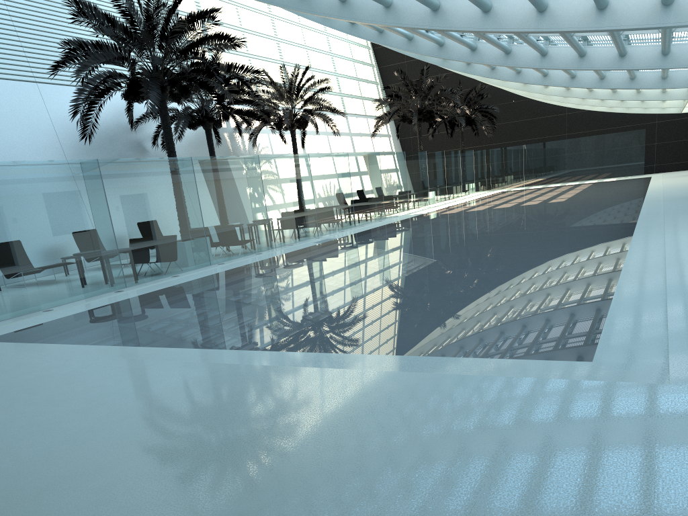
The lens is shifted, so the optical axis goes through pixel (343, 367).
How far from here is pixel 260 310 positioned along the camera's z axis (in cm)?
877

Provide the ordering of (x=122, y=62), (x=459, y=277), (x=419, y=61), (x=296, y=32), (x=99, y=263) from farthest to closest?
1. (x=419, y=61)
2. (x=296, y=32)
3. (x=122, y=62)
4. (x=99, y=263)
5. (x=459, y=277)

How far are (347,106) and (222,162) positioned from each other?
79.3 feet

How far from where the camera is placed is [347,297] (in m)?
8.95

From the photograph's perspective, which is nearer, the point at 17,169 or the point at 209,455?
the point at 209,455

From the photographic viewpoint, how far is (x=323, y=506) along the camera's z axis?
3.10 m

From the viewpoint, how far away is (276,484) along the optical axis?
11.2 ft

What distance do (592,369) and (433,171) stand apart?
87.8 ft

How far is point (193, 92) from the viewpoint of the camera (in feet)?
63.3

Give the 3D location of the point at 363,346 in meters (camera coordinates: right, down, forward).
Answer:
(0.21, -0.22, 6.19)

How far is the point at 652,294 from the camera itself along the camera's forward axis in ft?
22.4

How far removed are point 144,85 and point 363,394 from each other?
11648 mm

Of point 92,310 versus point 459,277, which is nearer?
point 459,277

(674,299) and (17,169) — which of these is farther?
(17,169)

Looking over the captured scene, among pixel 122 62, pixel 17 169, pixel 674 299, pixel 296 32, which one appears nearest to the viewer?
pixel 674 299

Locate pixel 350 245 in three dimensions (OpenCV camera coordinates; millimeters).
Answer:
(177, -3371, 16262)

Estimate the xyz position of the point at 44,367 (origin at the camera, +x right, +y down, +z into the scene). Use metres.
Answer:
(-3.45, 0.00, 6.73)

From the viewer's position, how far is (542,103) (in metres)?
37.8

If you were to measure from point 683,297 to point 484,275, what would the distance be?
338cm

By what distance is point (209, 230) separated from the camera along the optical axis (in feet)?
48.9

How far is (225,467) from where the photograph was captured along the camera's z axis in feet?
12.1

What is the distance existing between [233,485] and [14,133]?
60.0 ft

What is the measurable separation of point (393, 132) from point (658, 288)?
3849 centimetres
